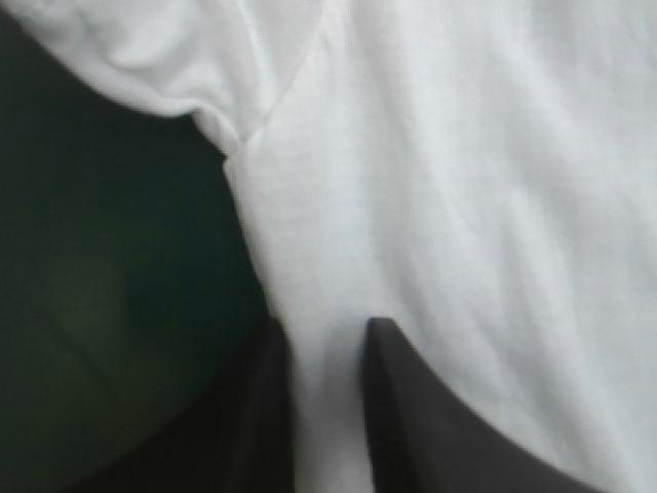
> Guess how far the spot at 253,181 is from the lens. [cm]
11.4
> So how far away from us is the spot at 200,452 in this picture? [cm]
6.7
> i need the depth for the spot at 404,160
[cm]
12.0
